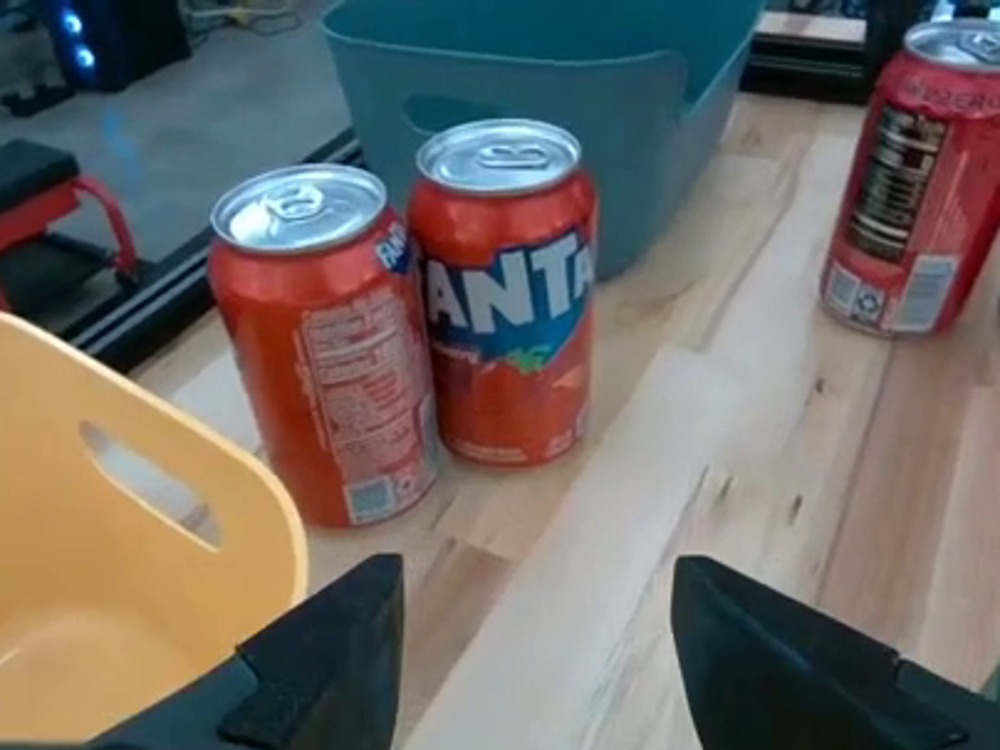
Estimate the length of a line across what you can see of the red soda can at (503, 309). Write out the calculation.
True span: about 12.8 cm
Endpoints: (503, 120), (503, 464)
Apparent span = 464 - 120 = 344 px
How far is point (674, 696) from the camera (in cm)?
25.5
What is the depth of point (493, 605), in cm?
28.6
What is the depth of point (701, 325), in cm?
39.7
